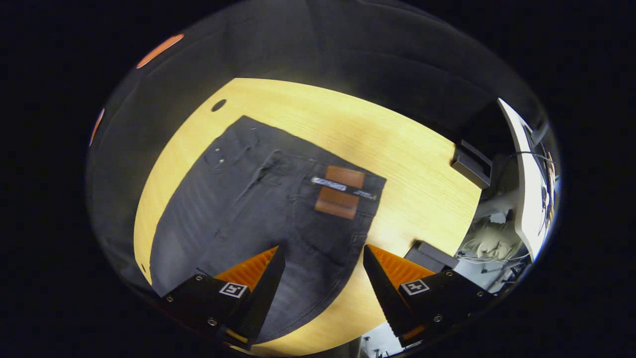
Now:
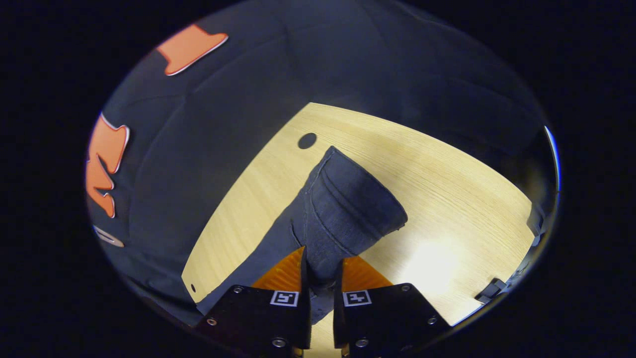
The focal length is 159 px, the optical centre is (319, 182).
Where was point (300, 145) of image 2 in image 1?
[214, 110]
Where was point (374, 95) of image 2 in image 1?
[300, 72]
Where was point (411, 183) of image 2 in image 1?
[287, 123]
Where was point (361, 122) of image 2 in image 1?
[265, 86]
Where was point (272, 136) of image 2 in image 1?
[198, 108]
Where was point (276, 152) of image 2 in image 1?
[196, 119]
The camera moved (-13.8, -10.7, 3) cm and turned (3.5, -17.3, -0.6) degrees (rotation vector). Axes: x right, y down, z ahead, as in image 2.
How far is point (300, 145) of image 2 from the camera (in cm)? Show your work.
Same point in image 1: (214, 110)
Lens distortion: too large to triangulate
Depth by eye ≈ 40.5 cm
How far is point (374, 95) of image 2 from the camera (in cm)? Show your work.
Same point in image 1: (300, 72)
Lens distortion: too large to triangulate
Depth by eye ≈ 54.5 cm
